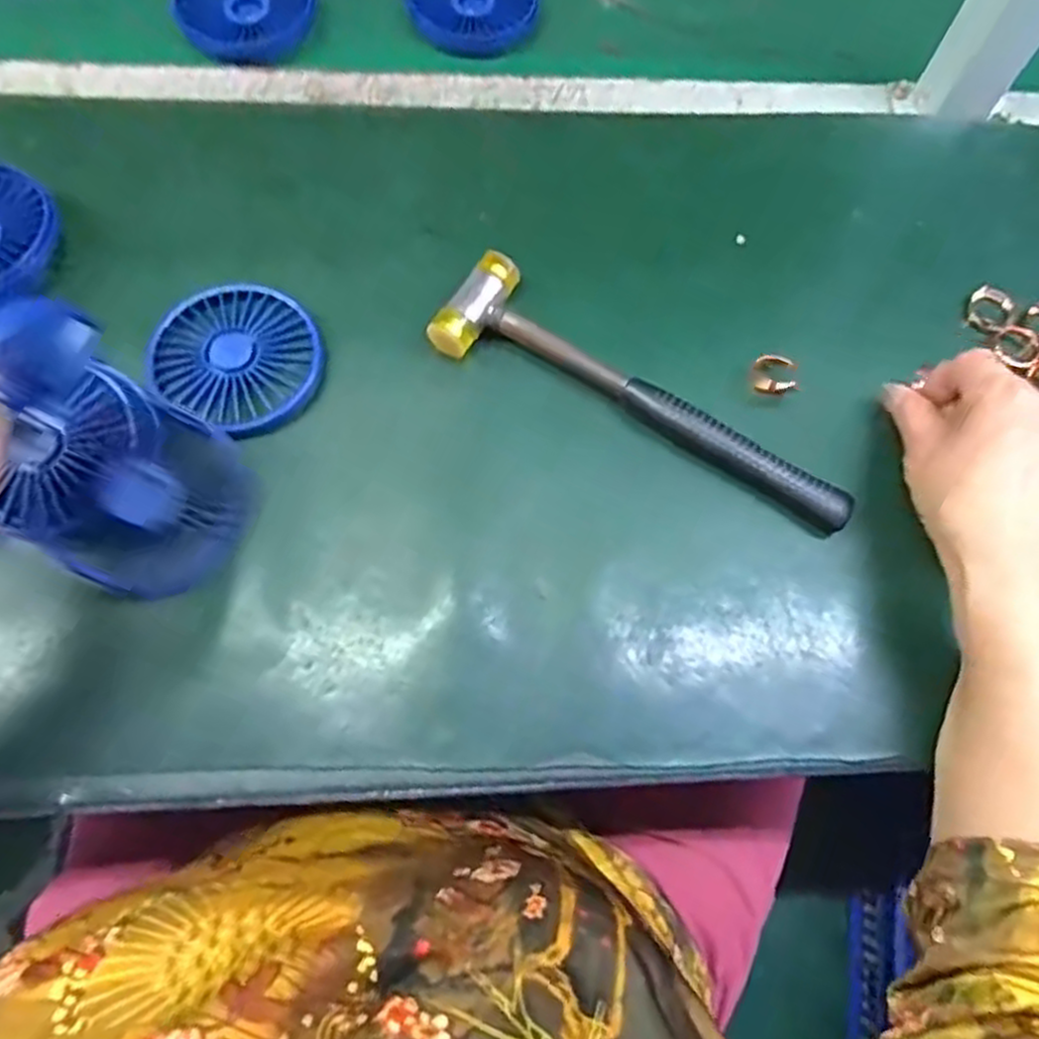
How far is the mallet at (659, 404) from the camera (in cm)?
40.1
